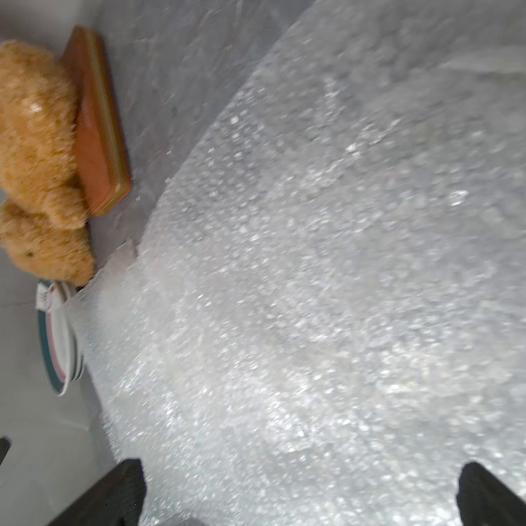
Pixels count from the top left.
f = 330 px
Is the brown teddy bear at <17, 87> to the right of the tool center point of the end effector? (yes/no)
no

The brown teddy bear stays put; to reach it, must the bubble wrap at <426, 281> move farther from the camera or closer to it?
farther

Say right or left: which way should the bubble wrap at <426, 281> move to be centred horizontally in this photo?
left

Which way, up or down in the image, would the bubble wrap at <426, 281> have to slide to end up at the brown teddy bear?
up

